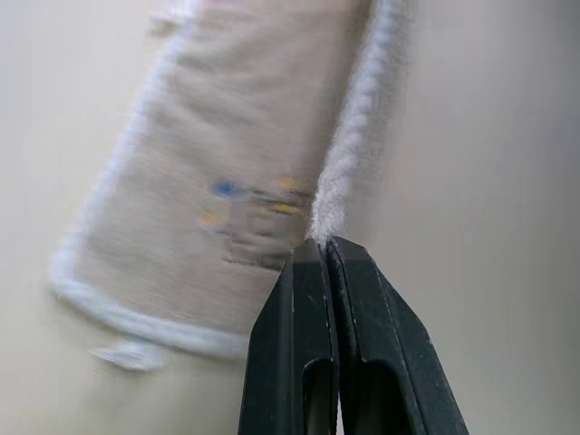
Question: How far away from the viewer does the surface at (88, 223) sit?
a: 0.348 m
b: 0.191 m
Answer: b: 0.191 m

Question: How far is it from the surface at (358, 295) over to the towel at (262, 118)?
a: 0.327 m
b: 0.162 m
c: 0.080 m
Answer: b: 0.162 m

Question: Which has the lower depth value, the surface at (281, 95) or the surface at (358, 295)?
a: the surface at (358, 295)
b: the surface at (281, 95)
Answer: a: the surface at (358, 295)

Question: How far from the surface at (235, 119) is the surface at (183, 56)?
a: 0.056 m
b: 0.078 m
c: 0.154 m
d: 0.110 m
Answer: b: 0.078 m

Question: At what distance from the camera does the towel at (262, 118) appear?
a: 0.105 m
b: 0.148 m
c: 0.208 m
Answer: c: 0.208 m

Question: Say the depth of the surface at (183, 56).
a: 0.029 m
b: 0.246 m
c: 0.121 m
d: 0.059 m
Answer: b: 0.246 m

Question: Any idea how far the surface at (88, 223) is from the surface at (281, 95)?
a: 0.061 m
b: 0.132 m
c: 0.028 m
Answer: b: 0.132 m

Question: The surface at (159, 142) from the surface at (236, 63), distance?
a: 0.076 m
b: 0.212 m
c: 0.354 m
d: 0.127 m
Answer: a: 0.076 m

